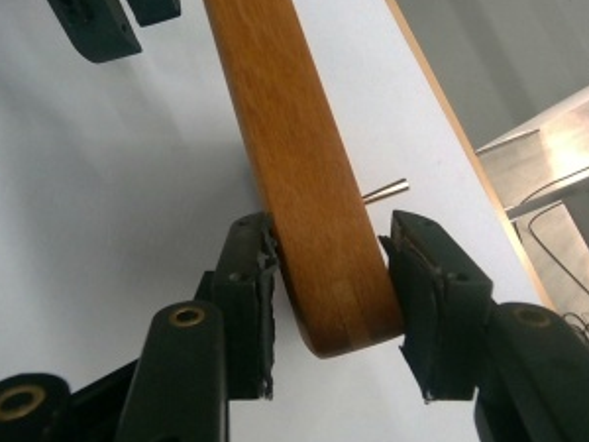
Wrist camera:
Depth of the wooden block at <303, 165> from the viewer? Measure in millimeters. 103 mm
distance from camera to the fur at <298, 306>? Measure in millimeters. no fur visible
